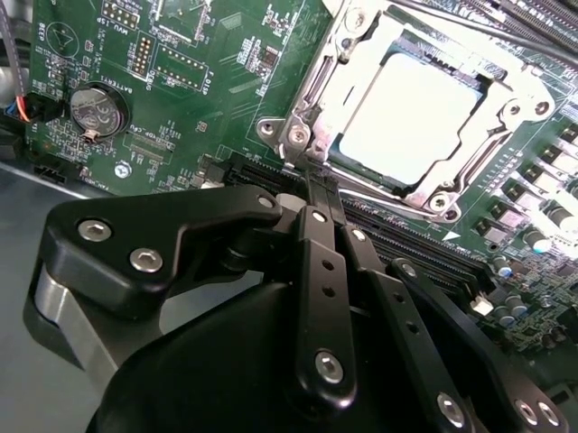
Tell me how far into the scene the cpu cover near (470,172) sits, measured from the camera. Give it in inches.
6.0 in
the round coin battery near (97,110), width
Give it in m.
0.023 m
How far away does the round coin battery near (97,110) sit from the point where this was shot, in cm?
14.4 cm
